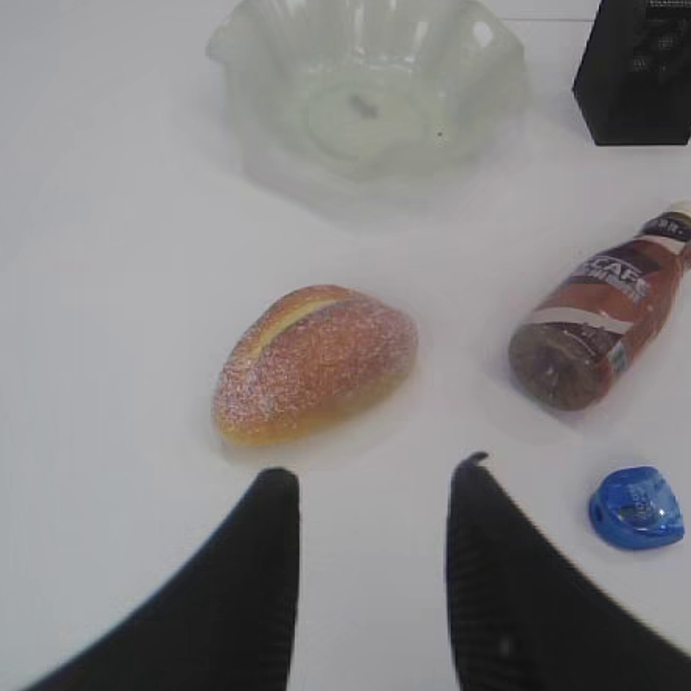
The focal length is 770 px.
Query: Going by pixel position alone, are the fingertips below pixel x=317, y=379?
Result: Yep
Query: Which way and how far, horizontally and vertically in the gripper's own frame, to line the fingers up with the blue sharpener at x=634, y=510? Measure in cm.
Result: right 13, down 14
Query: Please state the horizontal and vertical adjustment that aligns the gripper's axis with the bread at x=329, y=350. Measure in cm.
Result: left 2, down 7
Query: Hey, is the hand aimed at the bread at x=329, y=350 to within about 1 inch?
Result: Nope
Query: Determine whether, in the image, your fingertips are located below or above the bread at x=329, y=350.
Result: Below
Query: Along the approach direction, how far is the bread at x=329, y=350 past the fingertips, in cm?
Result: 23
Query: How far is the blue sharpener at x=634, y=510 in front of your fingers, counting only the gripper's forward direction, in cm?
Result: 21
